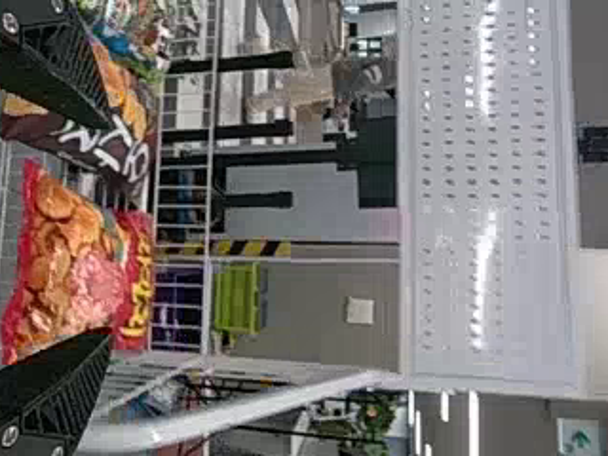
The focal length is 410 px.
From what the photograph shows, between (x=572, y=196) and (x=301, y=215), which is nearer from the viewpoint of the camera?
(x=572, y=196)

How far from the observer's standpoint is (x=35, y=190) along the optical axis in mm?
326

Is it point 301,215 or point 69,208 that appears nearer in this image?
point 69,208

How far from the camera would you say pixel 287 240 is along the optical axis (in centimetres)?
225.9

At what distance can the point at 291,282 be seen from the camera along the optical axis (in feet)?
7.344

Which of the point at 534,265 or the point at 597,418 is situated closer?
the point at 534,265

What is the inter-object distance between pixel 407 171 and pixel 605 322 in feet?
6.499

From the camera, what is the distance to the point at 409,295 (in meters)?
0.505

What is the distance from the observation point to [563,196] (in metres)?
0.499

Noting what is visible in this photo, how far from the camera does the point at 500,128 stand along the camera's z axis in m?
0.520

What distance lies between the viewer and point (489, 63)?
0.532 meters

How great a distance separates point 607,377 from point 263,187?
6.124 ft

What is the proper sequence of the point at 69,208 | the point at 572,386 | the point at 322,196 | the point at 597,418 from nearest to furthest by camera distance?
the point at 69,208, the point at 572,386, the point at 322,196, the point at 597,418

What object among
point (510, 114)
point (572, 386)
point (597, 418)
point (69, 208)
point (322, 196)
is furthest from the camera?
point (597, 418)

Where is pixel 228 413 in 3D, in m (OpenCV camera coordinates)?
(-0.063, 0.154, 0.337)

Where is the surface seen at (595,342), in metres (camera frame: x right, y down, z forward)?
(1.330, 0.527, 1.977)

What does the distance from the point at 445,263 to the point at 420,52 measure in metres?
0.274

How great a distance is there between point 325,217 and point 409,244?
1.732 metres

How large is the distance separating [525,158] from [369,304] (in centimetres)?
170.4

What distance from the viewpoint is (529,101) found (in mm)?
519

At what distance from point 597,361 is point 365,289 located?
107.6 cm

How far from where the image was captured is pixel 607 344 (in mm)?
1970

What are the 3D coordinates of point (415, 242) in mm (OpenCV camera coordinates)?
(134, 17, 513)
